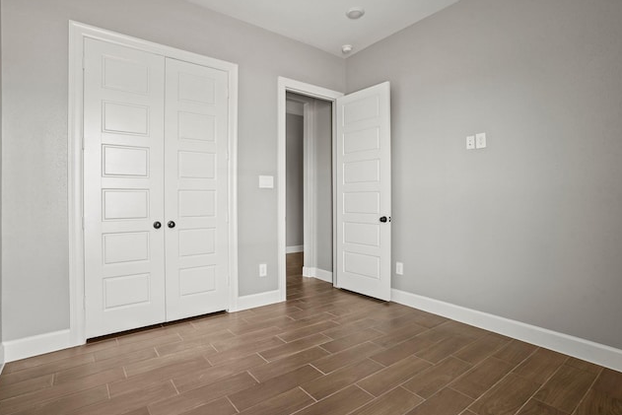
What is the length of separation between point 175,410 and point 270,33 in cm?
350

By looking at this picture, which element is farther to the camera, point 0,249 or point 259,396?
point 0,249

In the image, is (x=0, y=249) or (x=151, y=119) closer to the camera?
(x=0, y=249)

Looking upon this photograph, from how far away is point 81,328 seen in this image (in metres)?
2.50

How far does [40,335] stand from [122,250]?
2.53 ft

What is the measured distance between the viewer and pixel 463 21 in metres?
2.98

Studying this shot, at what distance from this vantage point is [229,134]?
10.6ft

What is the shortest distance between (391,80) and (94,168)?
305cm

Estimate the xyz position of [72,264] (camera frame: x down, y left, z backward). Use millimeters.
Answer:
(434, 1814, -2463)

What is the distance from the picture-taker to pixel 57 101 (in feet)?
7.91

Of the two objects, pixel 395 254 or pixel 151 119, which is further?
pixel 395 254

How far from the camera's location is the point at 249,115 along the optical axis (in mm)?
3379

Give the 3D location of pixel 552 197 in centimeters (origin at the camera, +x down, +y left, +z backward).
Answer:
(-7, -181, -243)

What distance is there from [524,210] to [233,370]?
2.49 m

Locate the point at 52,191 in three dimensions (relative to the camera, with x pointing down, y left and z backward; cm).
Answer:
(-12, 192, -240)

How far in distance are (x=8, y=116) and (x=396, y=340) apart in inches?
129

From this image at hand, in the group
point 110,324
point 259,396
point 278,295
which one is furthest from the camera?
point 278,295

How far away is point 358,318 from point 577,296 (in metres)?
1.69

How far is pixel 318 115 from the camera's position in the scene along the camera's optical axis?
4.63 meters

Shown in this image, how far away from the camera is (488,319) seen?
2.80 meters

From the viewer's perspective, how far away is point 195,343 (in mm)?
2533

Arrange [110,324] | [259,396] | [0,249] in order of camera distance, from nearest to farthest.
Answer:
1. [259,396]
2. [0,249]
3. [110,324]

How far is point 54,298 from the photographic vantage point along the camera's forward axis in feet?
7.92
